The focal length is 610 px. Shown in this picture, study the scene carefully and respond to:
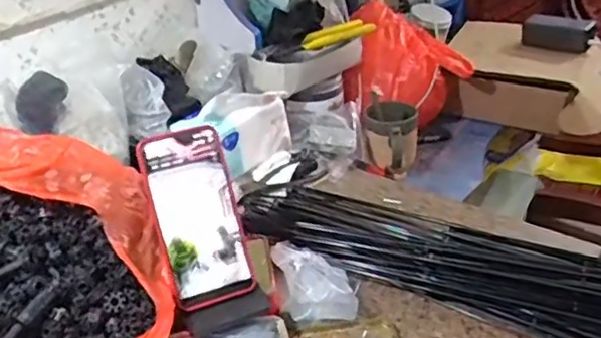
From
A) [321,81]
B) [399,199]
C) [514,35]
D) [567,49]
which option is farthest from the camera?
[514,35]

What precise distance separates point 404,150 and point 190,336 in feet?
1.625

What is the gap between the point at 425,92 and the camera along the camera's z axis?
1056 millimetres

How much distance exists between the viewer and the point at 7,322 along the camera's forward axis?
531mm

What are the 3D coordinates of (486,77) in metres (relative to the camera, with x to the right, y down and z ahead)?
(0.314, -0.153, 1.034)

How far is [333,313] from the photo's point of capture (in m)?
0.609

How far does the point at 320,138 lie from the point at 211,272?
385mm

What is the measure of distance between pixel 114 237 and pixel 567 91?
2.636 feet

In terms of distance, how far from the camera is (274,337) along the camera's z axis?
22.66 inches

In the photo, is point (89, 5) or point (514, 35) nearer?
point (89, 5)

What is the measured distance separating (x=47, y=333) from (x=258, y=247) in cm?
22.9

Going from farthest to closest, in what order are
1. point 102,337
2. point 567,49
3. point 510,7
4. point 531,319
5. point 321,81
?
point 510,7 → point 567,49 → point 321,81 → point 531,319 → point 102,337

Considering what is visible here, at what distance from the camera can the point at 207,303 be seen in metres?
0.581

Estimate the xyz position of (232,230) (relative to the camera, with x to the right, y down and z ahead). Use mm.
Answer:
(-65, 60, 592)

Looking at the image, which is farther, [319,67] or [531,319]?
[319,67]

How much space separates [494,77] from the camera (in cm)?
104.1

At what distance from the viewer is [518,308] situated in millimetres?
603

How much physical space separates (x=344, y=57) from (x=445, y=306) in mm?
482

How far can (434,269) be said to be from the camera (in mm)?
647

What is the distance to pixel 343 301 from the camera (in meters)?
0.604

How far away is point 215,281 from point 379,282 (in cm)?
19.1

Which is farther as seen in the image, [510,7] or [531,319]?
[510,7]

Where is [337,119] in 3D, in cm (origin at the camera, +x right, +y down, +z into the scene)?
(5.6, -7.6, 93.9)
